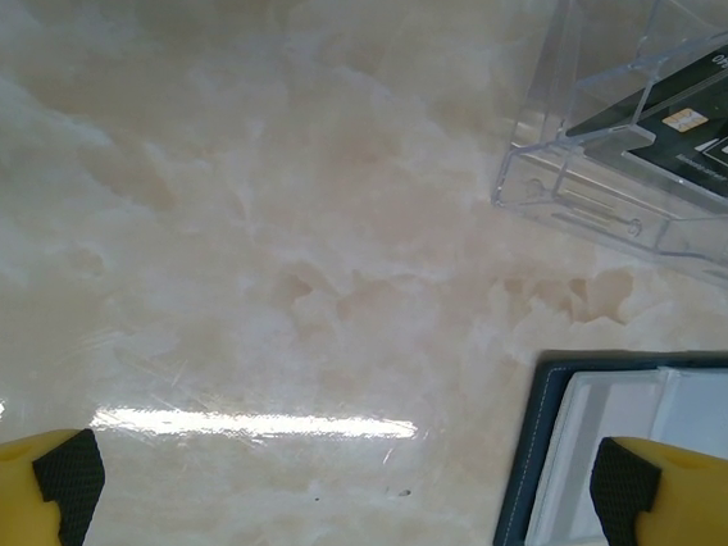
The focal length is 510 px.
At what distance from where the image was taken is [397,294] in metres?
0.197

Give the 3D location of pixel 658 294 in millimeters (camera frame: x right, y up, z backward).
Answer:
(146, -10, -254)

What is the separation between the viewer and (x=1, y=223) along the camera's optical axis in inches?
5.51

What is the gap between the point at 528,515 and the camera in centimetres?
24.9

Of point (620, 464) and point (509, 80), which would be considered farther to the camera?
point (509, 80)

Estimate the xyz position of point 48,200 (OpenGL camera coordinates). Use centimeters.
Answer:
(-9.3, 2.1, -14.3)

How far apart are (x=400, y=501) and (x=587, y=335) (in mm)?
117

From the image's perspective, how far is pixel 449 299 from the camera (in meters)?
0.207

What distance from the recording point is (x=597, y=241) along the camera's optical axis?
23.0 centimetres

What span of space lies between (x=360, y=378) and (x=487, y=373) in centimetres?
6.1

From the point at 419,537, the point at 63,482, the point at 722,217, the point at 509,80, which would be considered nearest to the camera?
the point at 63,482

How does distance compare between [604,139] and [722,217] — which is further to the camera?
[722,217]

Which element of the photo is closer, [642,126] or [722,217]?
[642,126]

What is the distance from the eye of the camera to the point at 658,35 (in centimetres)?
21.5

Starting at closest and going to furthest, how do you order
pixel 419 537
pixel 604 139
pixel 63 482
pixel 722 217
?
pixel 63 482, pixel 604 139, pixel 419 537, pixel 722 217

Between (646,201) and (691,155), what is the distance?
0.199ft

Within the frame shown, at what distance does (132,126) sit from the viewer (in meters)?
0.147

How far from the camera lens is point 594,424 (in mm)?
243

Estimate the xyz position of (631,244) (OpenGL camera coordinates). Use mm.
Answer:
(124, 13, -239)

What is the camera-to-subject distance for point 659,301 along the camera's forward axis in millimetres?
256

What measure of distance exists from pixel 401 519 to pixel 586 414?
0.324ft

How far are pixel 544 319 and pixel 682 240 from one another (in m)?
0.087
